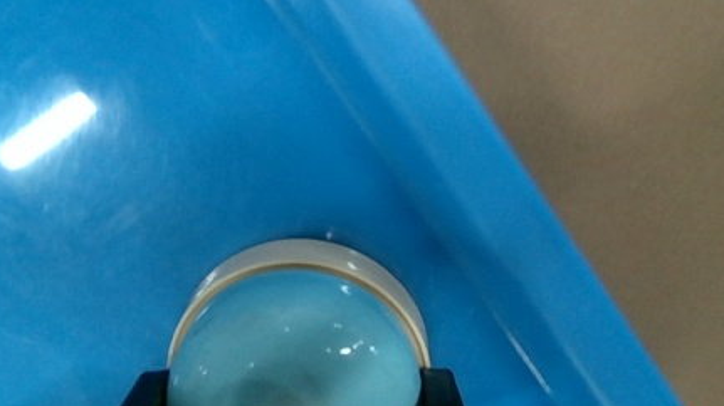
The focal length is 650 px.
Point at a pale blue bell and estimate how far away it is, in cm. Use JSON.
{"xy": [294, 390], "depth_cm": 13.2}
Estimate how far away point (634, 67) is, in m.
0.15
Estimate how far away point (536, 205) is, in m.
0.12
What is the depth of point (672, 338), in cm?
16.3
